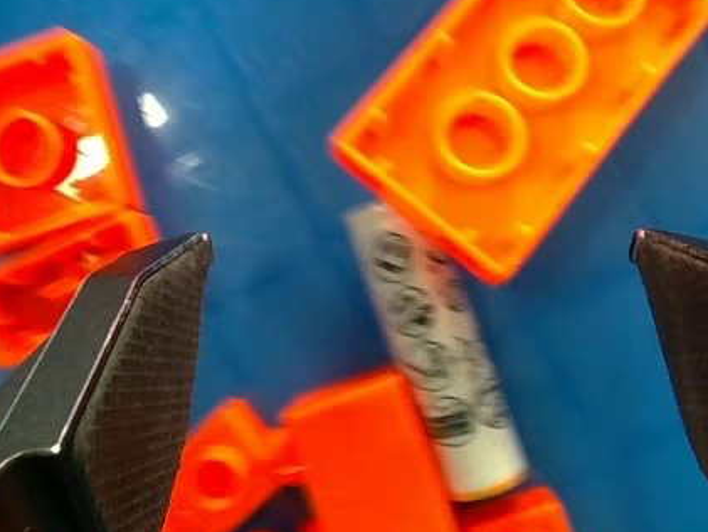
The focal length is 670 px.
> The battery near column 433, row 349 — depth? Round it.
About 0.11 metres from the camera.
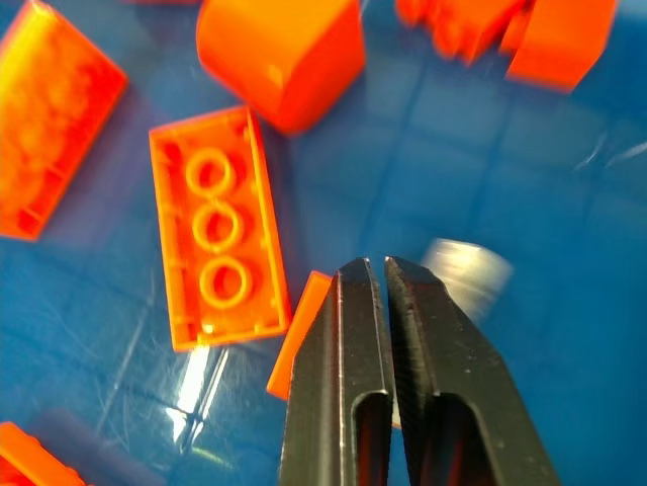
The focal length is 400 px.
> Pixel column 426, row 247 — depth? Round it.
About 0.12 metres from the camera.
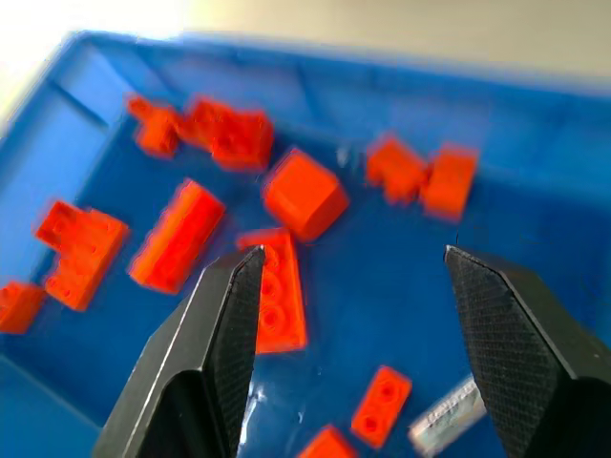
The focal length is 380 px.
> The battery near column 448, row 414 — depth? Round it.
About 0.16 metres from the camera.
